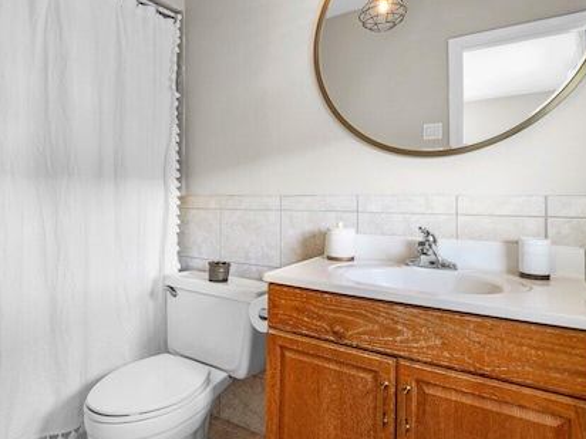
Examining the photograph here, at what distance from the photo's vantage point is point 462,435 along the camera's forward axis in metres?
0.97

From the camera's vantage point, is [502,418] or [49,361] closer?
[502,418]

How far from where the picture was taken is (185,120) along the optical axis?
2011 mm

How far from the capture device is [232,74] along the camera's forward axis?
1.85 meters

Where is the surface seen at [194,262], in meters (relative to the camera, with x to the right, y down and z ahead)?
(-0.53, 0.22, 1.98)

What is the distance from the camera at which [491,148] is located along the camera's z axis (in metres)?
1.38

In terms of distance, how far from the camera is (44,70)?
52.8 inches

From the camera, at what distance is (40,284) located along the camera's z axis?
53.2 inches

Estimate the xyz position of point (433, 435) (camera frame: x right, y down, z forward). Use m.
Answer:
(0.32, 0.51, 0.99)

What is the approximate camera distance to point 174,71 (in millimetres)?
1906

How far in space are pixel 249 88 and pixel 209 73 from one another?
28 centimetres

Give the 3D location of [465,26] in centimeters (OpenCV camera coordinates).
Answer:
(57, -66, 140)

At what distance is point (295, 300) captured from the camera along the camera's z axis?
116 centimetres

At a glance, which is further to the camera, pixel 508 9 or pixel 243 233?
pixel 243 233

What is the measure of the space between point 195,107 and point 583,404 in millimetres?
1822

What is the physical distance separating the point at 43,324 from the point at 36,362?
0.14 m

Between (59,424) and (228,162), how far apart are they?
1.32 metres

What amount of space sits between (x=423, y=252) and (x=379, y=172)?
347 millimetres

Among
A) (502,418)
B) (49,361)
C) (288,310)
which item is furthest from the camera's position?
(49,361)

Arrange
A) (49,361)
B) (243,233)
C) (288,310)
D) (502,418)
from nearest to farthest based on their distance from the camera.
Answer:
(502,418) → (288,310) → (49,361) → (243,233)

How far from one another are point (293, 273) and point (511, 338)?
557 mm

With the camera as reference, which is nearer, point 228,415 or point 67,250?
point 67,250

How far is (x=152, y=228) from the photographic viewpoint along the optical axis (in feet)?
5.90
